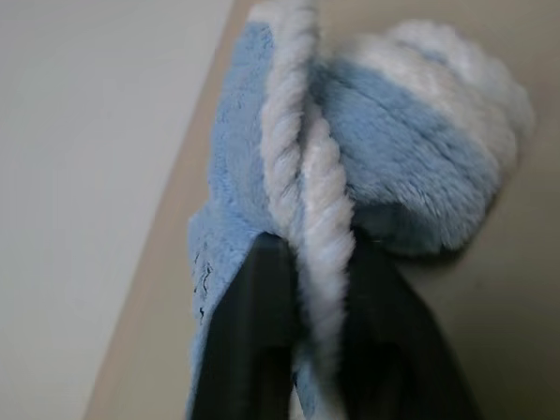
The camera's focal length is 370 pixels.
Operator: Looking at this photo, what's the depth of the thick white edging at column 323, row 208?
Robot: 6.9 centimeters.
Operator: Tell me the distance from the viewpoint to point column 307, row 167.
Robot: 7.1 centimeters.
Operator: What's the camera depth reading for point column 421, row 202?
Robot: 7.5 centimeters.
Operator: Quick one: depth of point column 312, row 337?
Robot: 6.9 centimeters.
